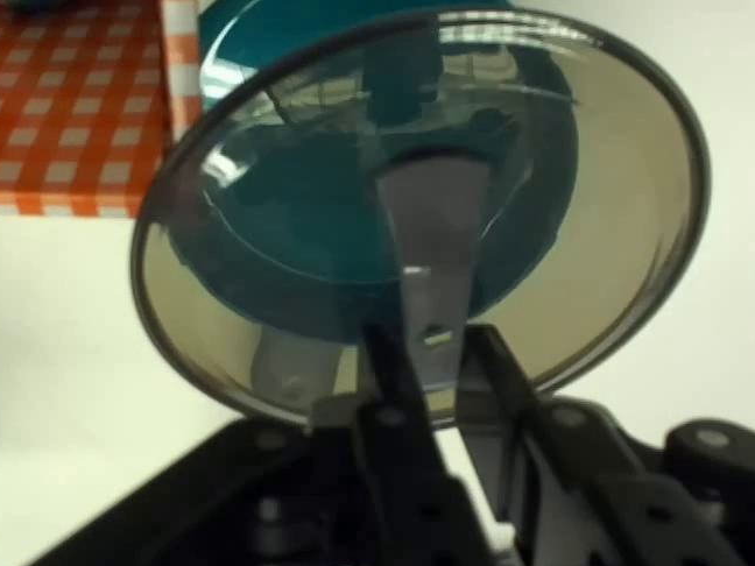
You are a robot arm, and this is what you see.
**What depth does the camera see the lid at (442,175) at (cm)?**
15.0 centimetres

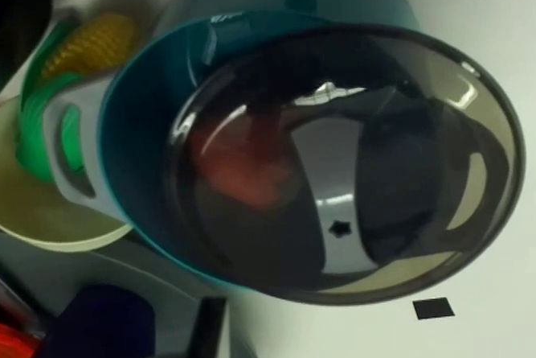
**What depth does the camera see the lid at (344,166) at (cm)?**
16.7 centimetres

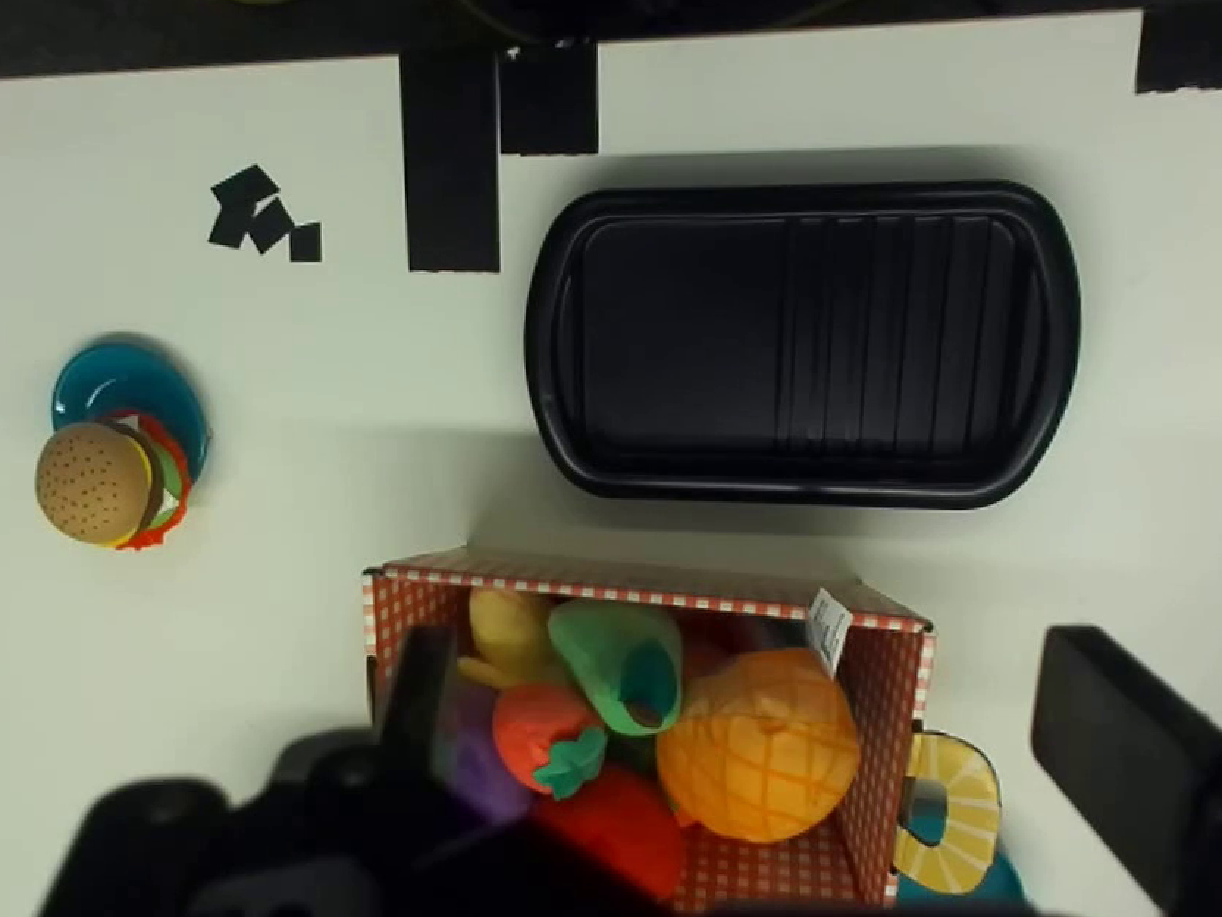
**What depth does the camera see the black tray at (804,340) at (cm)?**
53.4 centimetres

